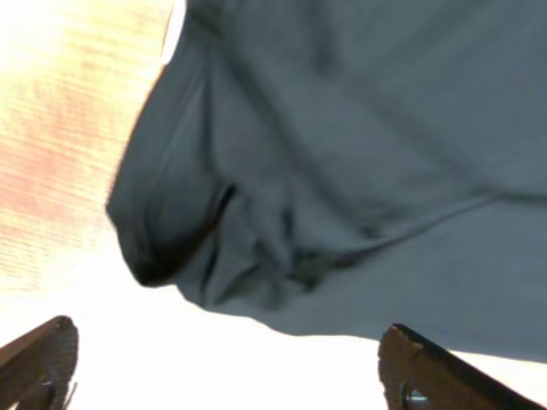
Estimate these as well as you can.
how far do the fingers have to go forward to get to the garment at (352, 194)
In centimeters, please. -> 14.7 cm
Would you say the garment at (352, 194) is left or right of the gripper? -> right
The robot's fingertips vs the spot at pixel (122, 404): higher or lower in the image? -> higher
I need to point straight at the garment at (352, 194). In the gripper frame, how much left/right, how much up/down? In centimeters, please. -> right by 7.8 cm, then down by 2.6 cm
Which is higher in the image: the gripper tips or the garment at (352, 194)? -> the garment at (352, 194)
